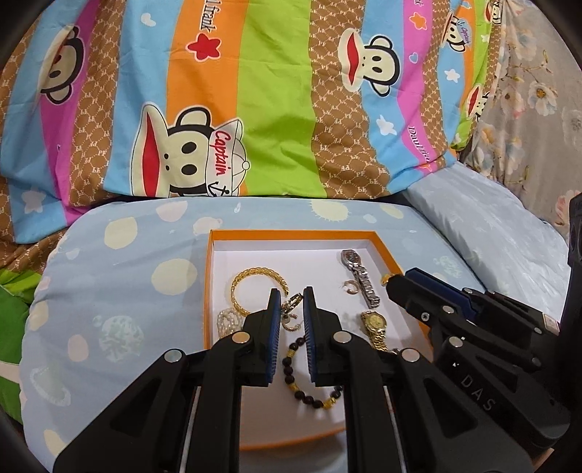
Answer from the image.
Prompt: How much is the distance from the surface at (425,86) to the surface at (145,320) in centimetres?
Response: 84.9

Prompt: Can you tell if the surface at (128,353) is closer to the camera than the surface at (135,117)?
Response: yes

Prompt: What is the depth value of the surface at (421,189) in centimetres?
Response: 42.2

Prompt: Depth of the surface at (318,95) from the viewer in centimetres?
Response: 39.2

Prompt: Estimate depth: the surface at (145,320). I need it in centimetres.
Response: 16.6

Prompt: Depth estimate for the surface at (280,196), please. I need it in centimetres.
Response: 39.6

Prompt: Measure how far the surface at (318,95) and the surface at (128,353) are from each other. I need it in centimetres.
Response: 50.7

